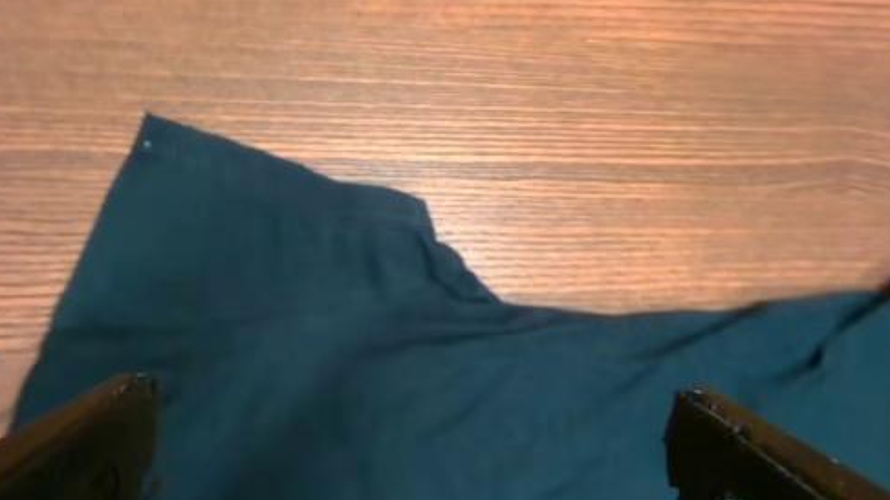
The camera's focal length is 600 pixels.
- how much do we shift the wrist sideways to center the fingers on the dark garment at 385,398
Answer in cm. Answer in JSON. Positive means right.
- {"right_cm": -1.4}
- gripper pushed 11 centimeters where it points... still short of the dark garment at 385,398? Answer in JSON.
- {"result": true}
